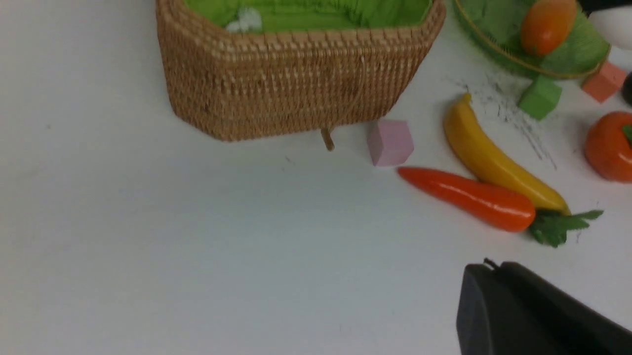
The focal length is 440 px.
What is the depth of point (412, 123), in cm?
54.7
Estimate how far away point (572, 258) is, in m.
0.504
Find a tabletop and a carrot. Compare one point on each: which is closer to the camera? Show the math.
Tabletop: pixel (197, 256), depth ≈ 40.2 cm
Carrot: pixel (469, 197), depth ≈ 46.8 cm
Depths: 40.2 < 46.8
Closer: tabletop
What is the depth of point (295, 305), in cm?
40.1
